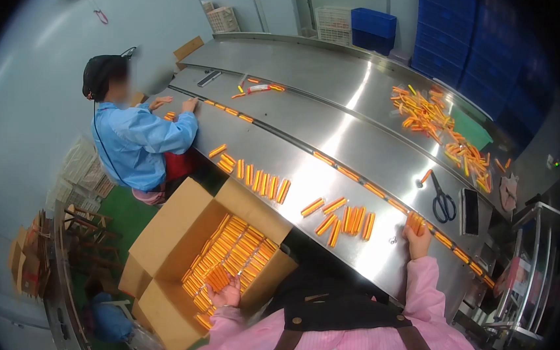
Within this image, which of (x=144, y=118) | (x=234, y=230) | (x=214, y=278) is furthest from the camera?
(x=234, y=230)

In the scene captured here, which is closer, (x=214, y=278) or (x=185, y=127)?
(x=214, y=278)

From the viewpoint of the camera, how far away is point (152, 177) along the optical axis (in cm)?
78.1

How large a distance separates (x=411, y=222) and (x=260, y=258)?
55.6cm

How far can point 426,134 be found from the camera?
616 millimetres

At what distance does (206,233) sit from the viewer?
2.642 ft

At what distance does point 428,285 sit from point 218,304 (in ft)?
1.95

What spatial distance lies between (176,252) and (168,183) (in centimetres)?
42.3

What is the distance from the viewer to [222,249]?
0.80 m

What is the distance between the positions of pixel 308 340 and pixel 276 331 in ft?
0.18

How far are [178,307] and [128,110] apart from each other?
781mm

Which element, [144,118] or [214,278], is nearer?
[214,278]

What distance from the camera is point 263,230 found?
64.9cm

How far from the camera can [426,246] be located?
1.392 feet

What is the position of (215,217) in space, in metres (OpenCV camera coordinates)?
(-0.276, 0.177, 0.815)

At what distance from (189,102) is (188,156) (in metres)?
0.30

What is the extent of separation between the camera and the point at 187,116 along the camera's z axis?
0.87 m

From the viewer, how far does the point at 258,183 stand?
0.67m

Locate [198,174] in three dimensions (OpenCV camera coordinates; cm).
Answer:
(-45.1, -1.1, 105.3)

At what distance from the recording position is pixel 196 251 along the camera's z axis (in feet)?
2.61

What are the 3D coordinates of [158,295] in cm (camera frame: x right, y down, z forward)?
(-45.7, 44.5, 55.7)

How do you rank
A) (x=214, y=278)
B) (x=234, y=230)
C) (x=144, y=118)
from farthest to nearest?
(x=234, y=230), (x=144, y=118), (x=214, y=278)
